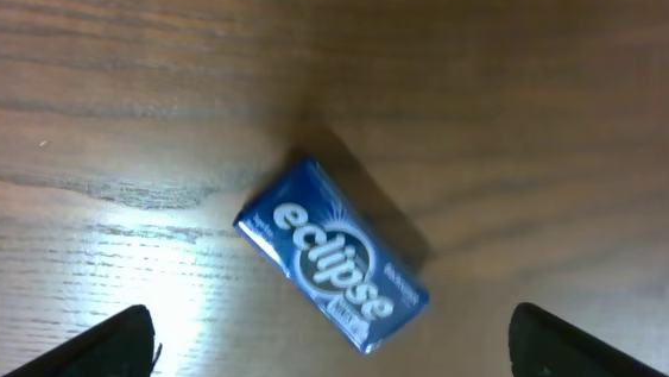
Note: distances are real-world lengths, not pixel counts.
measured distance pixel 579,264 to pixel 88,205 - 22 centimeters
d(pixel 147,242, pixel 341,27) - 12 centimeters
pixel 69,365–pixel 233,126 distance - 11 centimeters
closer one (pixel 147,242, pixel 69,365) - Pixel 69,365
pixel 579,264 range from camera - 19 centimeters
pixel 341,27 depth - 15 centimeters
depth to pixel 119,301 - 17 centimeters
